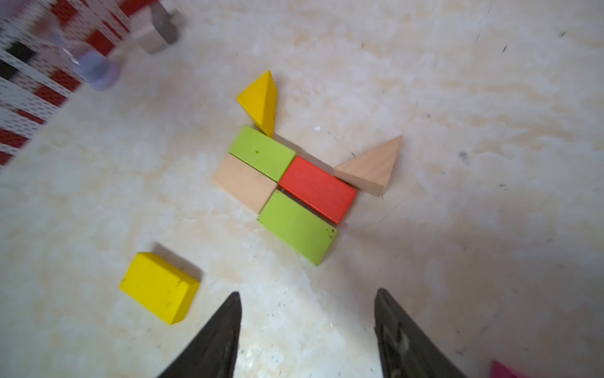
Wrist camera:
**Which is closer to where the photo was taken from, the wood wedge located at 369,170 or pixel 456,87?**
The wood wedge located at 369,170.

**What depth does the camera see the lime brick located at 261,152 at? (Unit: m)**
0.192 metres.

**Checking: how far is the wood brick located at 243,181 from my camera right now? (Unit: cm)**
18.7 centimetres.

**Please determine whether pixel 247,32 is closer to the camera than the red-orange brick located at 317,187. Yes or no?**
No.

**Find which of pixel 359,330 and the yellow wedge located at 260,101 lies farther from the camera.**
The yellow wedge located at 260,101.

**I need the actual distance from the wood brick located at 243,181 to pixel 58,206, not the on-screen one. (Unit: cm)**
22.4 centimetres.

